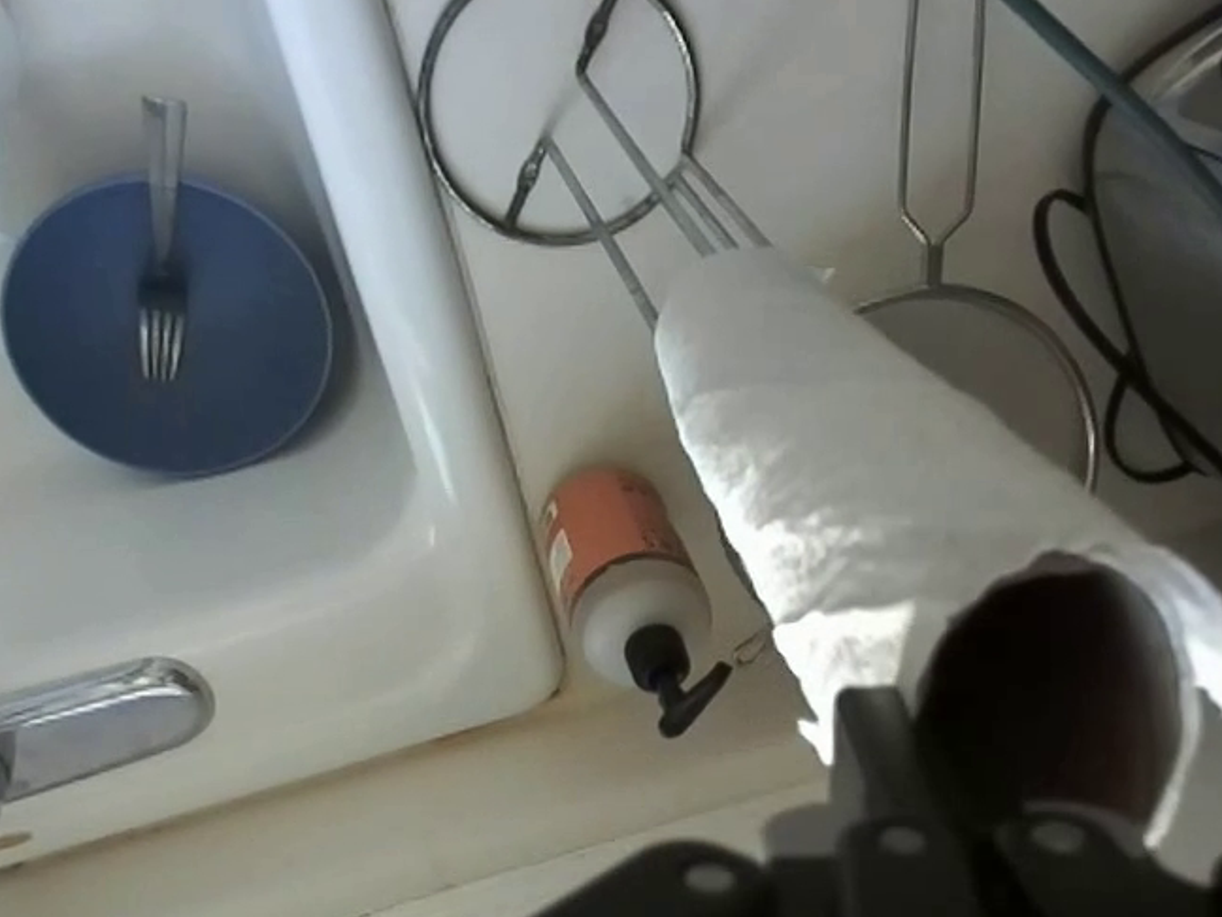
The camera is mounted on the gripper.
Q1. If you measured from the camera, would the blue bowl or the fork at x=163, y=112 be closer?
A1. The fork

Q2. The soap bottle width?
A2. 6.5 centimeters

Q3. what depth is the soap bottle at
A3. 63.6 centimeters

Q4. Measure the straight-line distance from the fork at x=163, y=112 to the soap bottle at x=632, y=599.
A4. 31.9 centimeters

